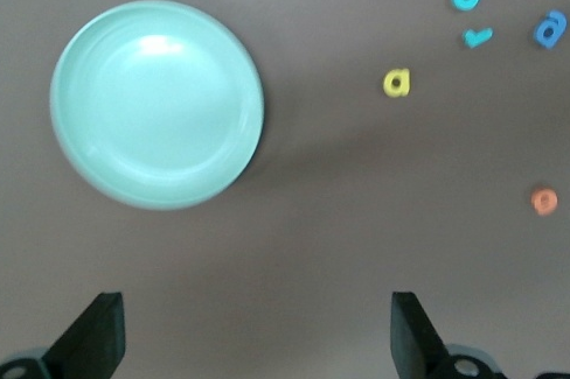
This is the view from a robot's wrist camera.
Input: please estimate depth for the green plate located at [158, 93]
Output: 17.4 inches
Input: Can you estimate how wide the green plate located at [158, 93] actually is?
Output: 7.8 inches
